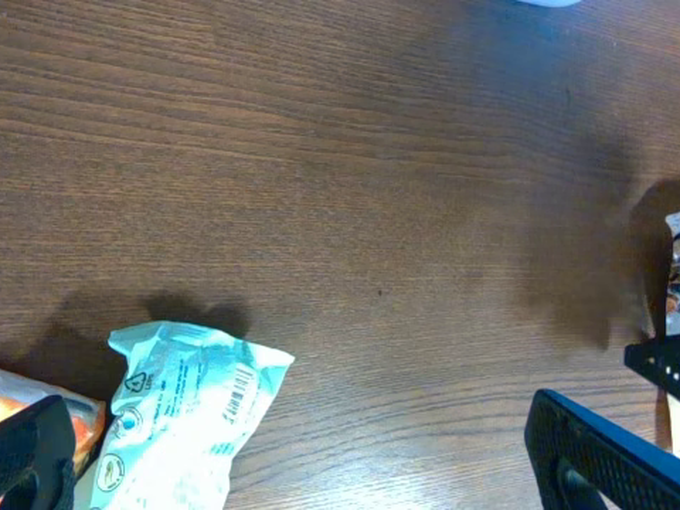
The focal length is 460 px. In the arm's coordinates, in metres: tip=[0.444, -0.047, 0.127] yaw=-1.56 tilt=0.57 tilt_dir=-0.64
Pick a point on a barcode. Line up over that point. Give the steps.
Barcode: at (242, 376)
Spot straight below the gripper: (205, 328)
Error right in the picture ≈ 0.014 m
Error up in the picture ≈ -0.019 m
Picture right, in the arm's axes = (cos(yaw), sin(yaw)) = (cos(-1.56), sin(-1.56)) = (0.011, -1.000)
Picture up, in the arm's axes = (-sin(yaw), cos(yaw)) = (1.000, 0.011)
Move = error right × picture right + error up × picture up = 0.014 × (0.011, -1.000) + (-0.019) × (1.000, 0.011) = (-0.019, -0.014) m
Goal = tip + move = (0.444, -0.047) + (-0.019, -0.014) = (0.425, -0.061) m
Length of the move = √((-0.019)² + (-0.014)²) = 0.024 m
Lined up before the move (within 0.02 m)? 0.024 ≥ 0.02, so no
